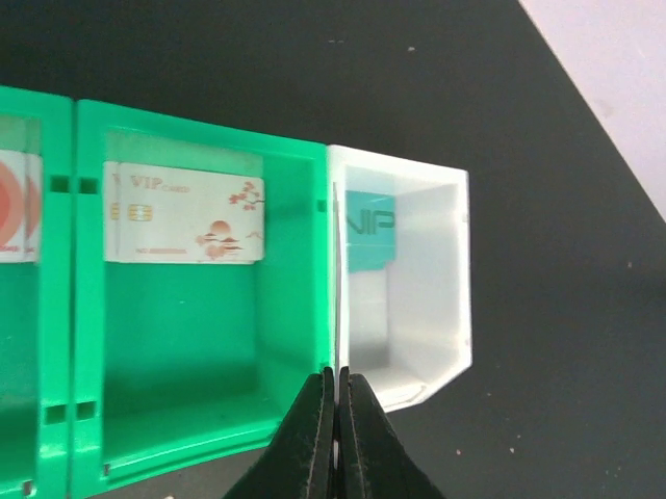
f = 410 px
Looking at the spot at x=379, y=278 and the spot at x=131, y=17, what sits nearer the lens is the spot at x=131, y=17.
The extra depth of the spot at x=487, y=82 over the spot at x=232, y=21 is 16 centimeters.
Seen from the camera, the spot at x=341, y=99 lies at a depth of 33 centimeters.
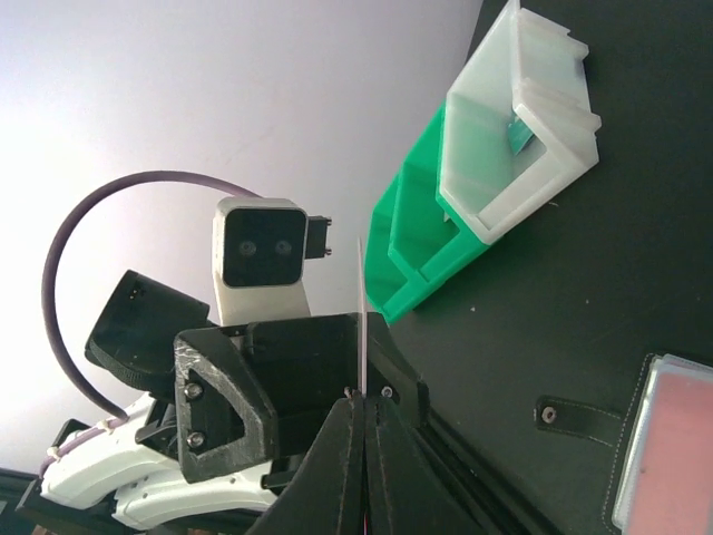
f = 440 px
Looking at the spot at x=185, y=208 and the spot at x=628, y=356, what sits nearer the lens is the spot at x=628, y=356.
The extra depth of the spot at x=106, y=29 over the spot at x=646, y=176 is 36 centimeters.
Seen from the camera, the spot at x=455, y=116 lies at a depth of 45 centimeters.
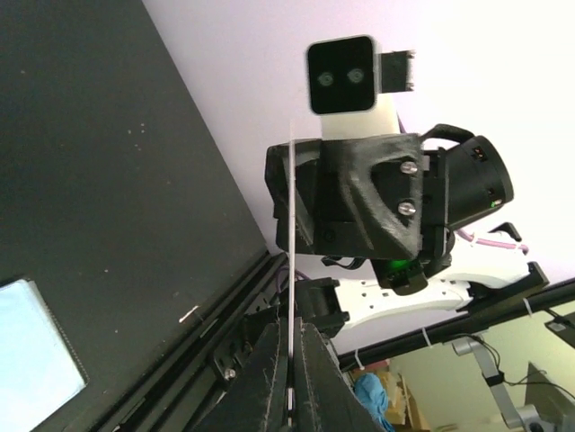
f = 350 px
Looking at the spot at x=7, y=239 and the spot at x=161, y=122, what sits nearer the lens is the spot at x=7, y=239.
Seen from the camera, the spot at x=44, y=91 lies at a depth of 38 centimeters.
